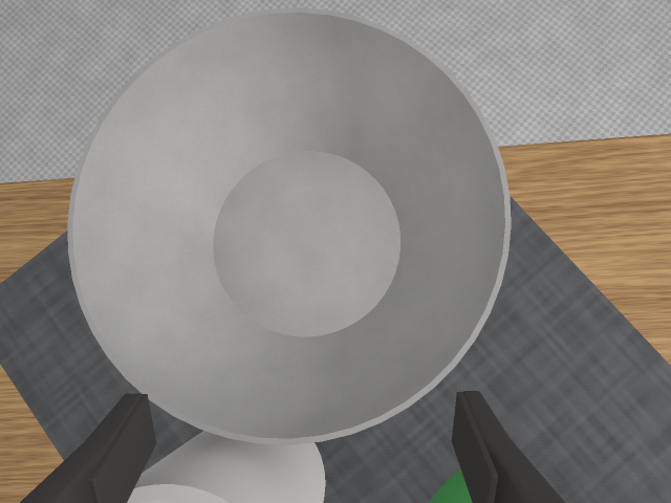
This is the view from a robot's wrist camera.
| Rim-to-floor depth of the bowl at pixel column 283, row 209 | 7 cm |
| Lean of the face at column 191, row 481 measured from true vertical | 1° |
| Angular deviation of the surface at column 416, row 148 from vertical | 29° |
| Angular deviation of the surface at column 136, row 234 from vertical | 25° |
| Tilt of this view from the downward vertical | 9° |
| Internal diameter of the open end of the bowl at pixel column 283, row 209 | 17 cm |
